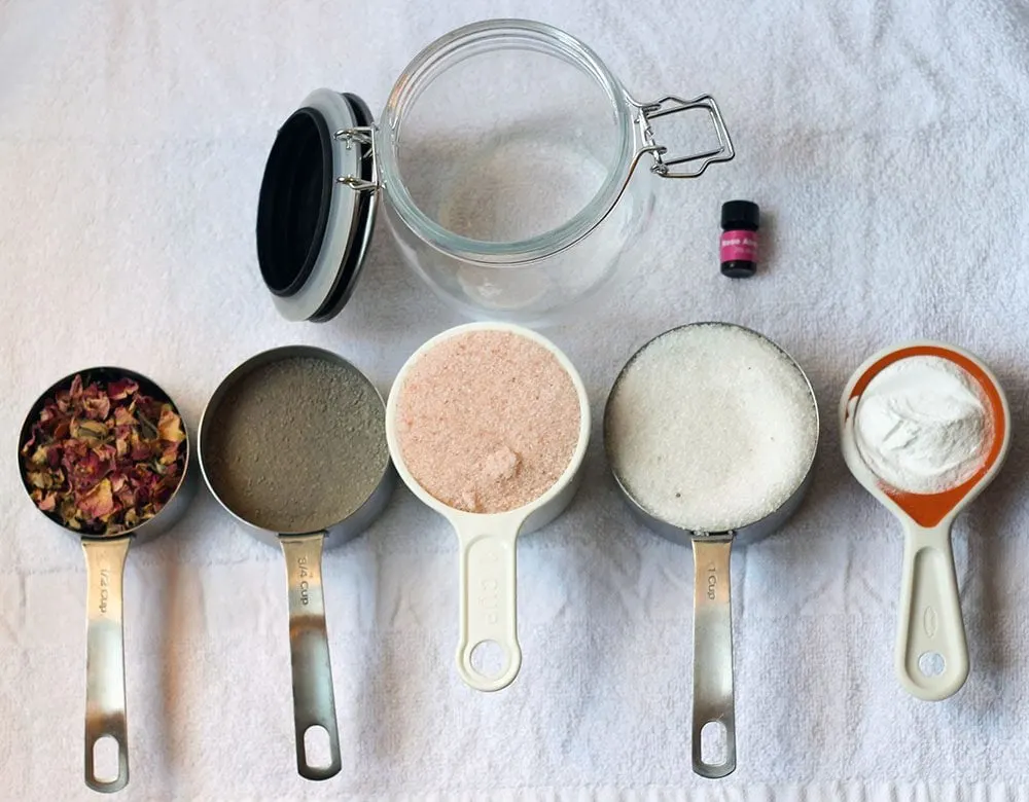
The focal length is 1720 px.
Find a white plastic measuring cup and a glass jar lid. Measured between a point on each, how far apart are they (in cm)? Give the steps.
White plastic measuring cup: at (491, 530), depth ≈ 66.6 cm
Glass jar lid: at (317, 206), depth ≈ 72.1 cm
Offset in the image plane ≈ 15.1 cm
Depth offset = 72.1 - 66.6 = 5.5 cm
Straight-line distance = sqrt(offset in the image plane^2 + depth offset^2) = sqrt(15.1^2 + 5.5^2) = 16.1 cm
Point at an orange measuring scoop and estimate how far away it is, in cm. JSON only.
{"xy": [929, 530], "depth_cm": 67.5}
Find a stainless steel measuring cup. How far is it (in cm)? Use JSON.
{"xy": [712, 579], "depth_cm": 67.6}
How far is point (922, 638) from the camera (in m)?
0.673
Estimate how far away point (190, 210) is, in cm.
75.7
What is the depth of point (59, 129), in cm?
76.6
